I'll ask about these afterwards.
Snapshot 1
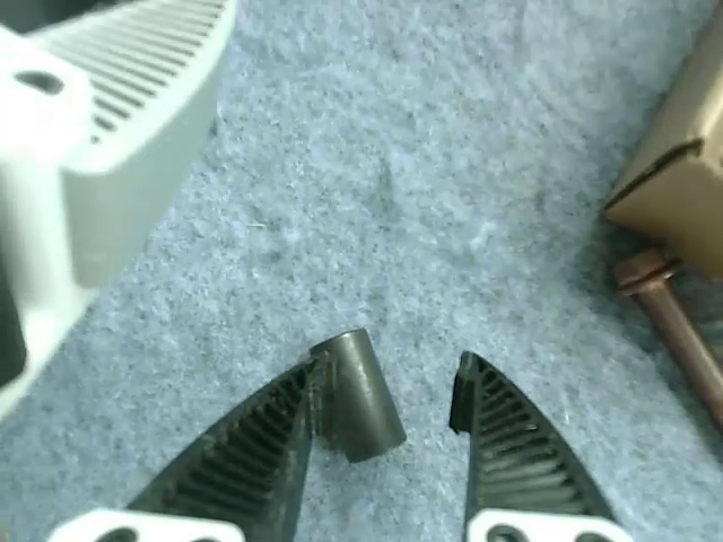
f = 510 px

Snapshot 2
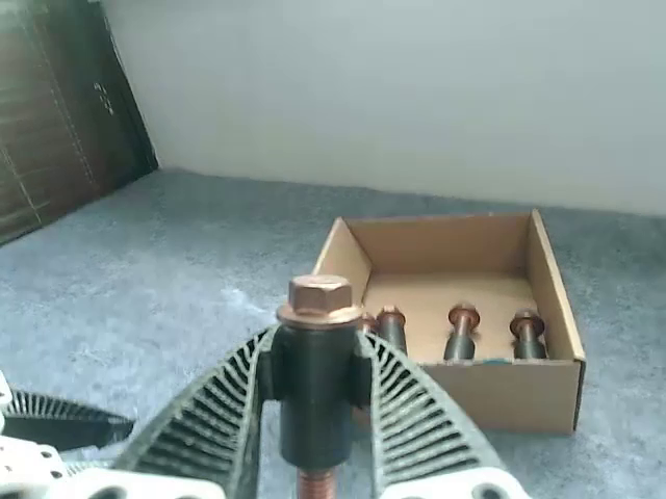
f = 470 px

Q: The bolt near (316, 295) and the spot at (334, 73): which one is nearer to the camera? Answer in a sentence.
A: Of the two, the bolt near (316, 295) and the spot at (334, 73), the one nearest the camera is the bolt near (316, 295).
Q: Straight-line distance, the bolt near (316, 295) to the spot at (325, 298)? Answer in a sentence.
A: In the real scene, the bolt near (316, 295) and the spot at (325, 298) are separated by 0.2 cm, point to point.
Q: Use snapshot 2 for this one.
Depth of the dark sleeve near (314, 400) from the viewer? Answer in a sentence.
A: The camera depth at the dark sleeve near (314, 400) is 11.2 cm.
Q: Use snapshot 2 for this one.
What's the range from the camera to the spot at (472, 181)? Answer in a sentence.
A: Seen from the camera, the spot at (472, 181) lies at a depth of 48.6 cm.
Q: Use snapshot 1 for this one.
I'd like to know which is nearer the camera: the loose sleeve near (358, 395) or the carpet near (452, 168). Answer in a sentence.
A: Of the loose sleeve near (358, 395) and the carpet near (452, 168), the one in front from the camera's view is the loose sleeve.
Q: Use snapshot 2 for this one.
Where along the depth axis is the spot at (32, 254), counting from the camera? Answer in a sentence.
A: Relative to the camera, the spot at (32, 254) sits at a depth of 56.7 cm.
